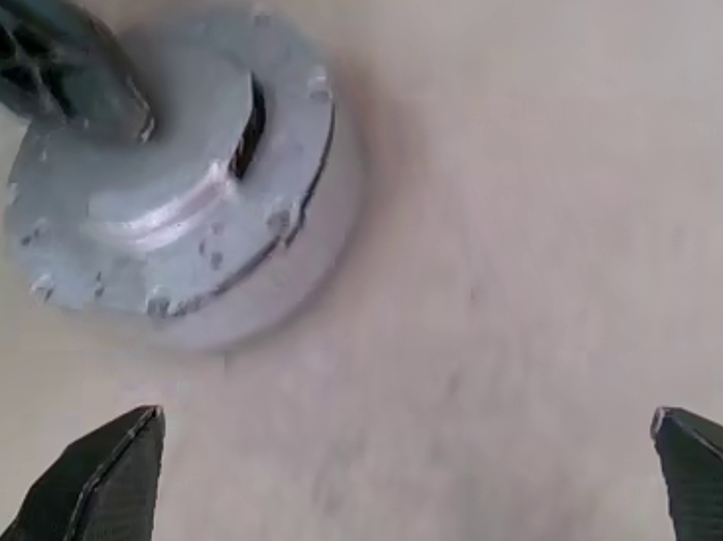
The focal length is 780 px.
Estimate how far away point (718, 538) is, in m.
0.09
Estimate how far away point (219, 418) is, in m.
0.19
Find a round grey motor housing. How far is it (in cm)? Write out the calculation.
Position in the image: (201, 231)
Opposite edges: (74, 308), (323, 59)
Size in pixels = sqrt((323 - 74)**2 + (308 - 59)**2) = 352 px
Real size ~ 8.4 cm
Depth = focal length * real size / size in pixels = 780 * 8.4 / 352 = 18.6 cm
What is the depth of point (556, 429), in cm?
16.4
